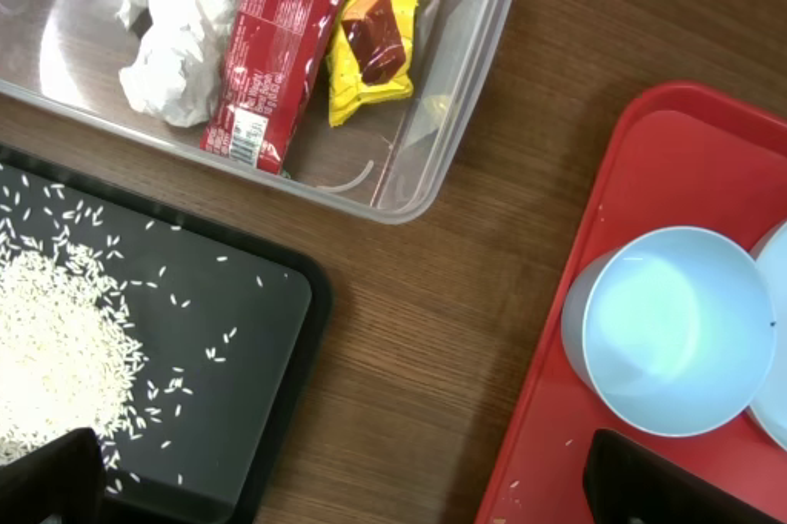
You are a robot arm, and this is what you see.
In the direction the gripper is pointing, how far off is the yellow wrapper at pixel column 352, row 92 in m?
0.225
Which way is the black tray at pixel column 195, row 515 from the hand, and how far along each of the hand's axes in m?
left by 0.091, down by 0.186, forward by 0.133
Break down the path from the hand to the white tissue at pixel column 171, row 82 into its three gripper-frame parts. Report lengths in m.
left by 0.084, up by 0.052, forward by 0.181
